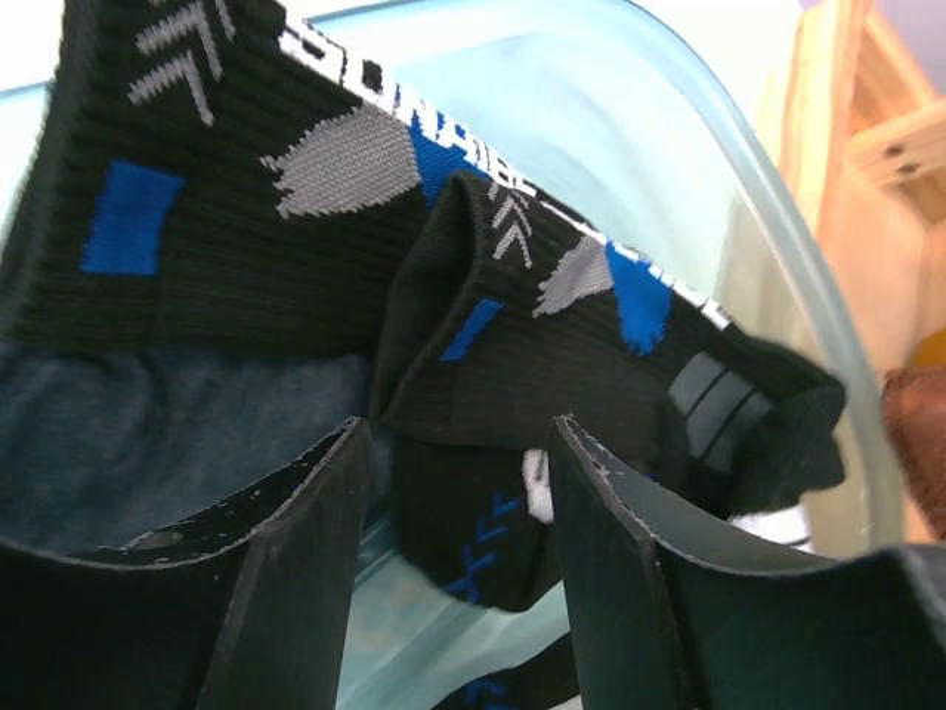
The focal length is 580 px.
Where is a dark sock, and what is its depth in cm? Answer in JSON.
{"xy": [234, 184], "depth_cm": 12.1}
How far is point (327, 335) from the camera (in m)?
0.161
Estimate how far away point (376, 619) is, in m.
0.187
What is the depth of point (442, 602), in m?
0.198
